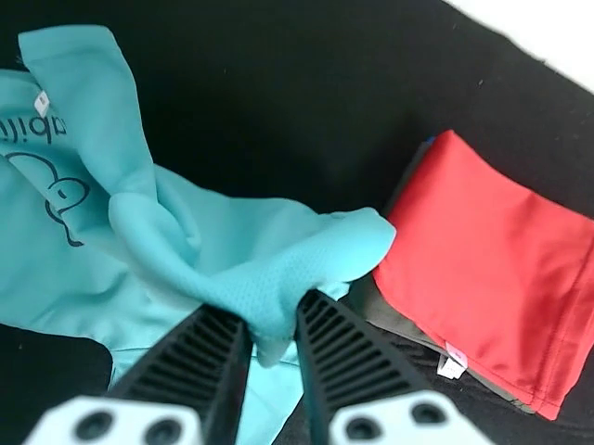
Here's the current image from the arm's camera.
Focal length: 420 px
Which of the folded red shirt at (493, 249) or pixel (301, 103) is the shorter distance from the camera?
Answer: folded red shirt at (493, 249)
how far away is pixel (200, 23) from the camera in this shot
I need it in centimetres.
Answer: 34.3
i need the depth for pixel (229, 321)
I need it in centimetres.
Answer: 11.3
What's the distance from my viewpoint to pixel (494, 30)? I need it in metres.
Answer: 0.389
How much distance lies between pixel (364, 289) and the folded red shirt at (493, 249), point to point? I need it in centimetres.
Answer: 9.5
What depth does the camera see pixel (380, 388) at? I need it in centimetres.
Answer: 8.6
